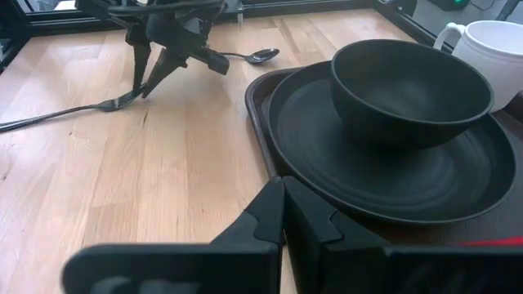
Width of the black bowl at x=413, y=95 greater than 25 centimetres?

nope

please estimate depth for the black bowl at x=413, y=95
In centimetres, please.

30.7 centimetres

